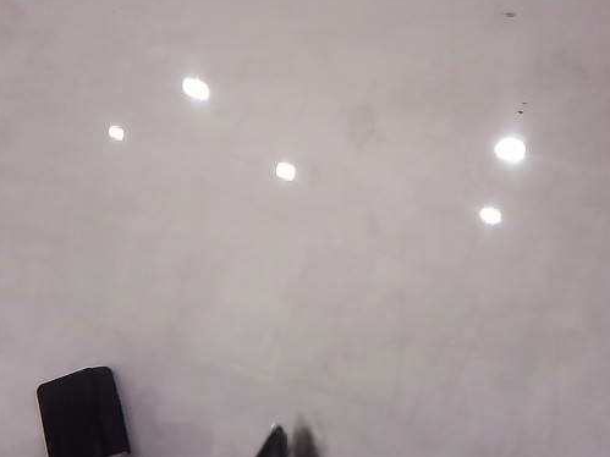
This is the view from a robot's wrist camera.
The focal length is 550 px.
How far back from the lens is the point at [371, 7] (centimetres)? 42.7 cm
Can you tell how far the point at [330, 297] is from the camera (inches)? 15.5 in
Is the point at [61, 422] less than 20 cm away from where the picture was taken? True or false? False
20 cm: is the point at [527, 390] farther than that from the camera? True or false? True
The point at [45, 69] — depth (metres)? 0.482 m
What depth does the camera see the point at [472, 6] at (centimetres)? 40.9 cm
